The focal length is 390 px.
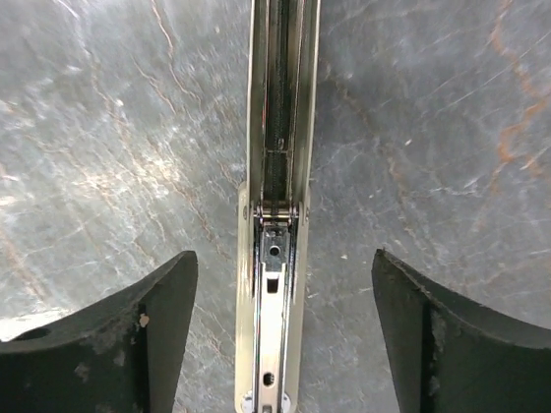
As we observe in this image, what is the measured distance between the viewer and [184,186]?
6.89 inches

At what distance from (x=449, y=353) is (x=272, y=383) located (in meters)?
0.128

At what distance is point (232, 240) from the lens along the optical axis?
18.6 cm

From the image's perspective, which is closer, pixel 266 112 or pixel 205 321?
pixel 266 112

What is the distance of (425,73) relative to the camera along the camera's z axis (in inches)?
6.16

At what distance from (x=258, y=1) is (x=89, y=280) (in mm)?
152

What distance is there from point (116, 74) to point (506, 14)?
15.6cm

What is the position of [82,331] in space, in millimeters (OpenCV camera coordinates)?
(-39, 25, 77)

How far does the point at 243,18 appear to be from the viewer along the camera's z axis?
0.487ft

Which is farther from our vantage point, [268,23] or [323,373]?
[323,373]

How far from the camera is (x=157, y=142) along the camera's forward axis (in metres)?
0.167

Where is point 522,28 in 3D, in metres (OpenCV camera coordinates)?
(0.099, -0.072, 0.150)

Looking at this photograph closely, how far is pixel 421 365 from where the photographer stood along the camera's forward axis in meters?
0.096

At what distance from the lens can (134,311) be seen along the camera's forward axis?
0.092m

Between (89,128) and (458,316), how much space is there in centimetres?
15.5

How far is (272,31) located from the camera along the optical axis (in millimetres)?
129

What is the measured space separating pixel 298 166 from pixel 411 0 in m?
0.077

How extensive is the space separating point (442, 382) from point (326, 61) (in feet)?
0.400

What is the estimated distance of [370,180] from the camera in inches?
6.89

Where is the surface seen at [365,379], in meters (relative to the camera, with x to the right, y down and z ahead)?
(0.054, 0.103, 0.224)

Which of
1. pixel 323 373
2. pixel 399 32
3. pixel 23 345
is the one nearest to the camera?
pixel 23 345

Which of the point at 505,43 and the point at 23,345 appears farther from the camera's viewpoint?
the point at 505,43

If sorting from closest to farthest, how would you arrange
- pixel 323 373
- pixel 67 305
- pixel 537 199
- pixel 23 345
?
pixel 23 345 → pixel 537 199 → pixel 67 305 → pixel 323 373
